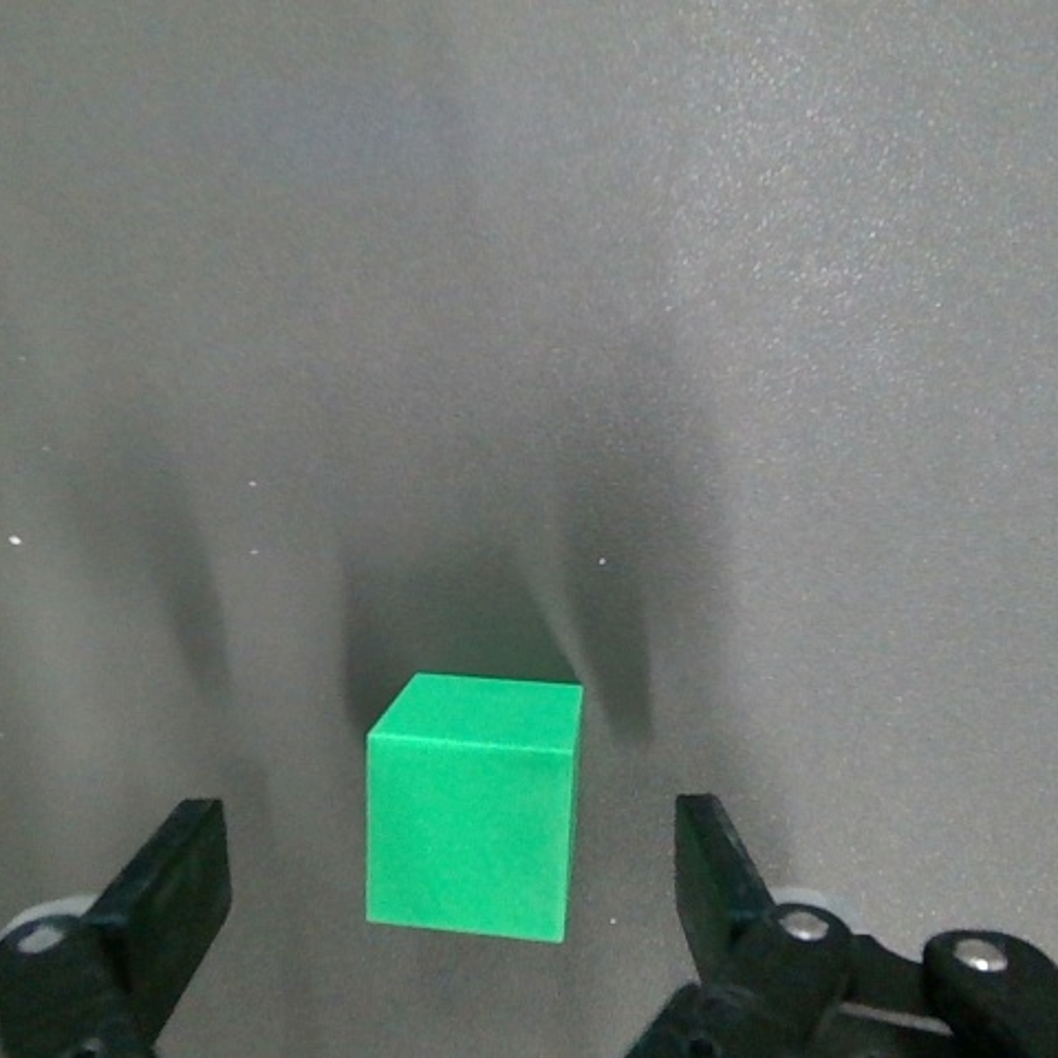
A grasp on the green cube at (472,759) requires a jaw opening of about 3.4 cm.
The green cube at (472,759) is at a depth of 13.9 cm.
